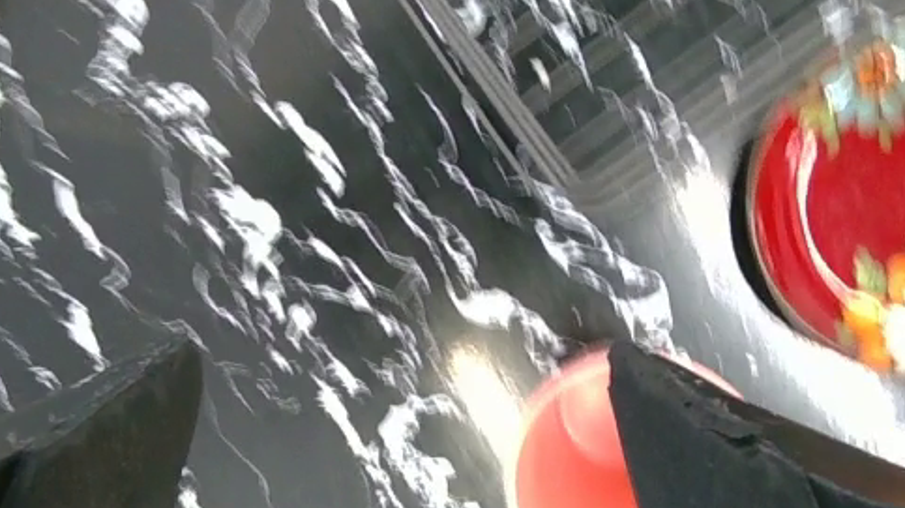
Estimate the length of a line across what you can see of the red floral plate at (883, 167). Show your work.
Physical size ≈ 15.3 cm
Edges: (880, 38), (880, 370)
Size in pixels = 370 − 38 = 332 px
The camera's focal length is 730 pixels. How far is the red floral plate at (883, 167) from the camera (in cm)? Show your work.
Depth = focal length × physical size ÷ size in pixels = 730 × 15.3 ÷ 332 = 33.6 cm
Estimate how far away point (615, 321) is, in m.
0.36
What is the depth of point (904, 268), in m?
0.33
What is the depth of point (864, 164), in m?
0.33
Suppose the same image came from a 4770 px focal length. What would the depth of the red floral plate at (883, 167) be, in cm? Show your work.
Depth = focal length × physical size ÷ size in pixels = 4770 × 15.3 ÷ 332 = 219.8 cm
